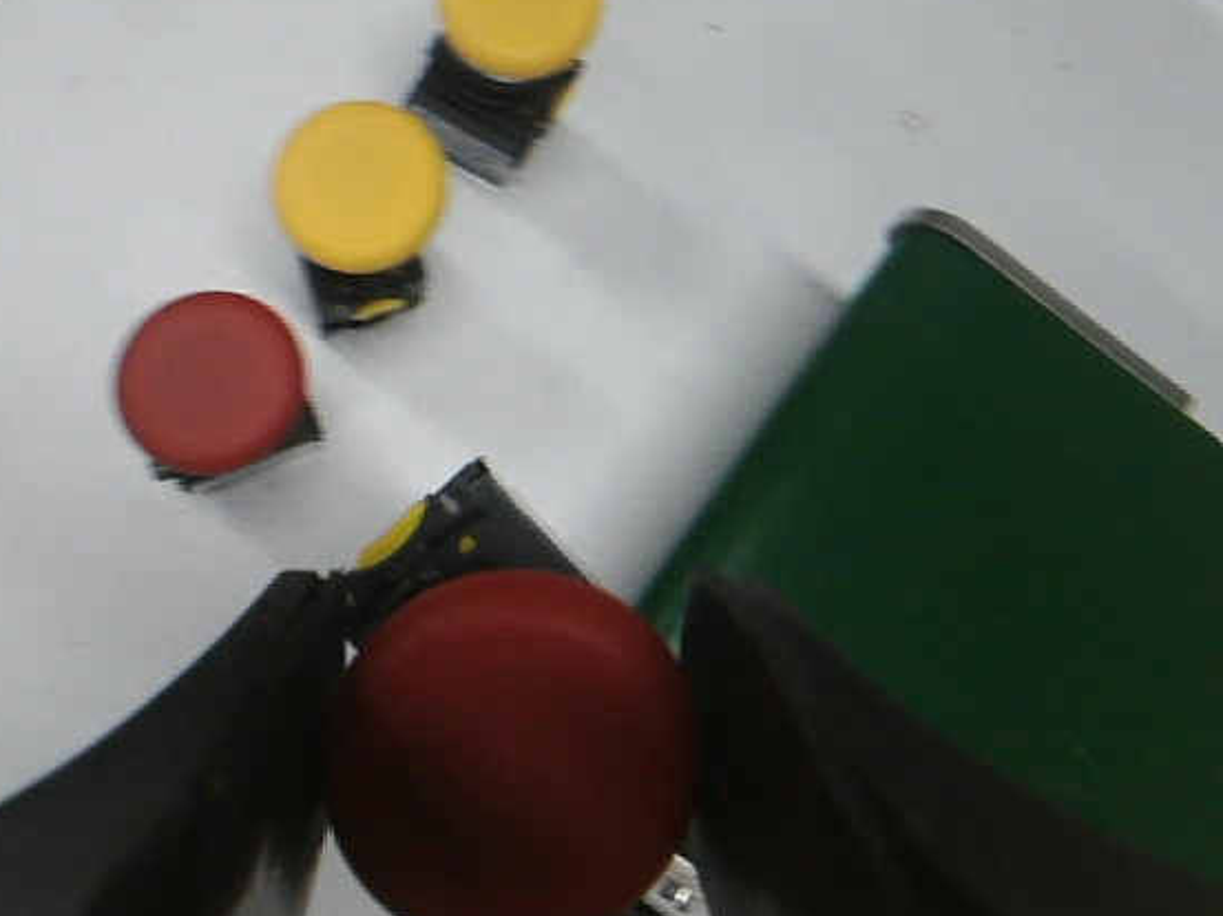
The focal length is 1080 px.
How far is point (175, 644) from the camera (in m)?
0.286
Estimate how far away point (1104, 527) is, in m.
0.253
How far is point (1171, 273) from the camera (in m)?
0.349
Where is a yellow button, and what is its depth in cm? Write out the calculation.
Location: (361, 175)
Edges: (360, 102), (360, 273)
Apparent span = 273 − 102 = 171 px
Real span ≈ 3.8 cm
Distance from the camera = focal length × real span / apparent span = 1080 × 3.8 / 171 = 24.0 cm
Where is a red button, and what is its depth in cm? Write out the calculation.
Location: (213, 368)
Edges: (118, 383), (304, 383)
Apparent span = 304 − 118 = 186 px
Real span ≈ 3.7 cm
Distance from the camera = focal length × real span / apparent span = 1080 × 3.7 / 186 = 21.5 cm
